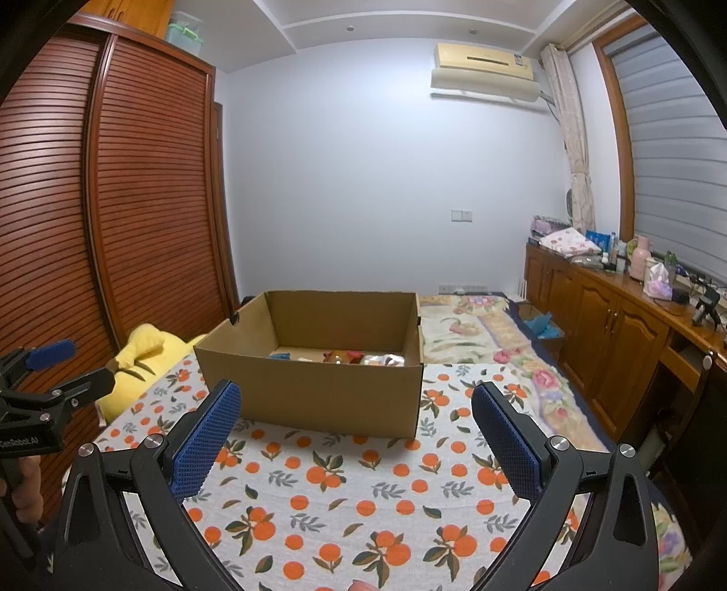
How long would a straight line from the spot at (298, 537) to the spot at (465, 177) be?
Options: 2.24 m | 4.90 m
Answer: 2.24 m
I want to know how far the spot at (550, 116) is from the camera.
Options: 0.95 m | 0.59 m | 1.54 m | 0.36 m
Answer: 1.54 m
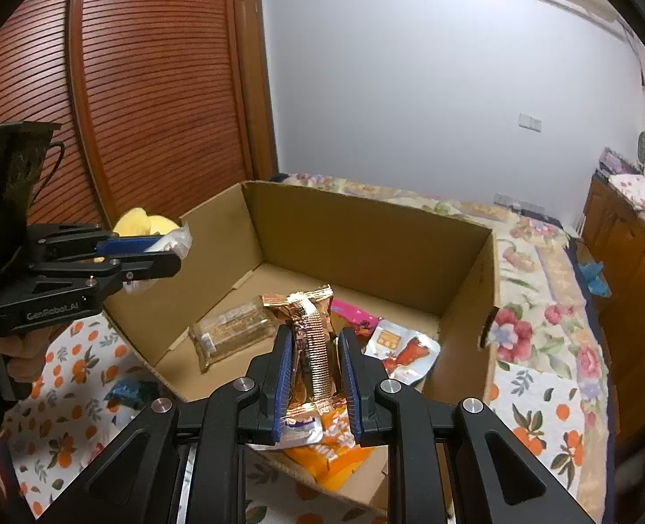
How long would a straight line from the spot at (435, 152) to the spot at (263, 141) be?
Options: 1.30 m | 0.65 m | 0.92 m | 0.46 m
Answer: 1.30 m
I want to know how far the spot at (120, 97) is from the camera.
Options: 0.30 m | 0.54 m
Answer: 0.54 m
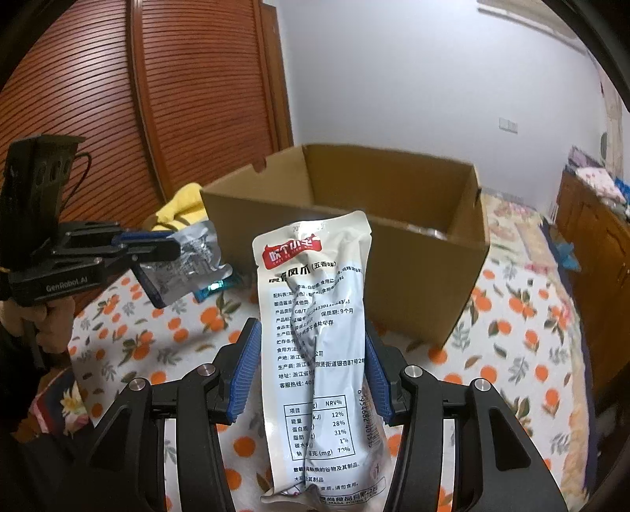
How long would a straight line from the spot at (406, 134) to the spot at (338, 358) be?
Options: 4.30 m | 2.07 m
Answer: 2.07 m
I want to know how far the spot at (399, 225) is from the camera.
Options: 0.70 m | 0.16 m | 0.07 m | 0.33 m
Answer: 0.16 m
